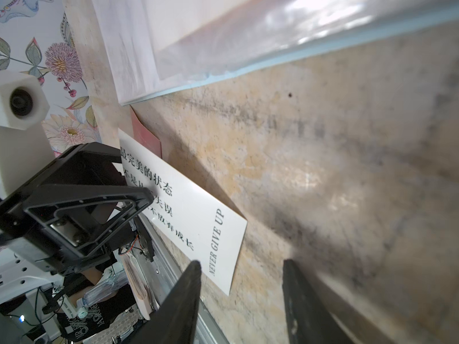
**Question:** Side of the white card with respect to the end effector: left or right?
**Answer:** left

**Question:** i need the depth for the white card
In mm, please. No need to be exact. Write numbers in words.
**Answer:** one hundred fifty-three millimetres

